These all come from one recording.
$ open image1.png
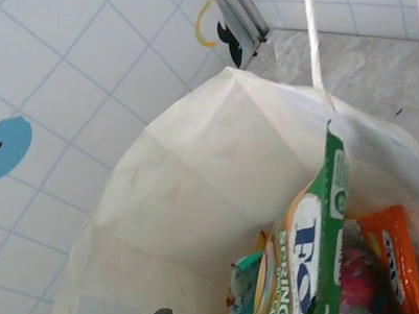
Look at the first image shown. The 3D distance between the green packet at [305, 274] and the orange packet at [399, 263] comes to 7.7 centimeters.
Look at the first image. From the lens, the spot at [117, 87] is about 58.5 centimeters away.
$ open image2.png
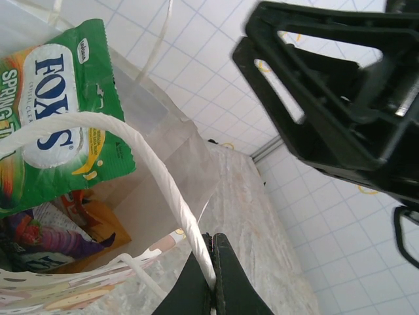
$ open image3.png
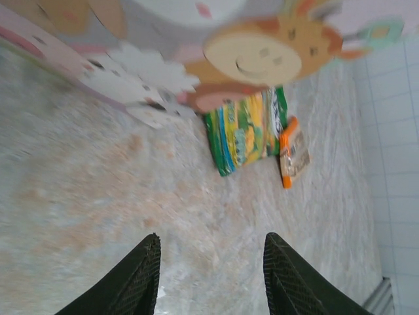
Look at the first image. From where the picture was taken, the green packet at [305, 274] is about 16.8 centimeters away.
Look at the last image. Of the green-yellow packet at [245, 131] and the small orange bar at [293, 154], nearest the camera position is the green-yellow packet.
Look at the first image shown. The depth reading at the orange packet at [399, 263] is 21.1 centimeters.
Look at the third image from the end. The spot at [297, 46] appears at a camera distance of 60.4 centimeters.
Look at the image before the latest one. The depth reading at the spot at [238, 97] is 73.9 centimeters.
